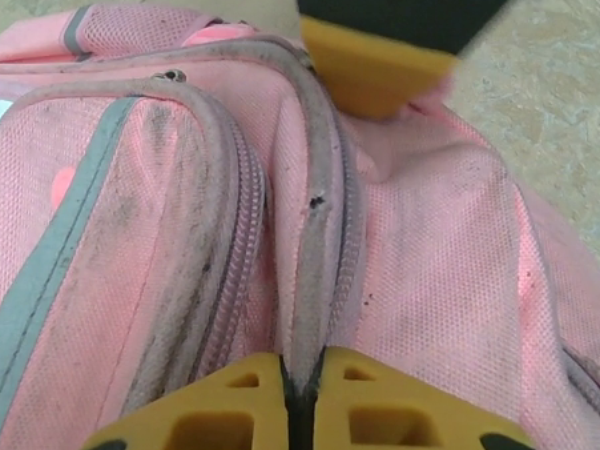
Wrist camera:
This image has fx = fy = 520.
What's the camera's distance to pixel column 591, row 121? I need it in centimetres. Digits only.

23.3

Pixel column 104, row 370 vs pixel column 347, row 442: is the first one nearer the camera? Reply YES or NO.

NO.

Is the gap between the camera and pixel column 458, row 406 smaller than 3.3 cm? Reply YES or NO.

NO.

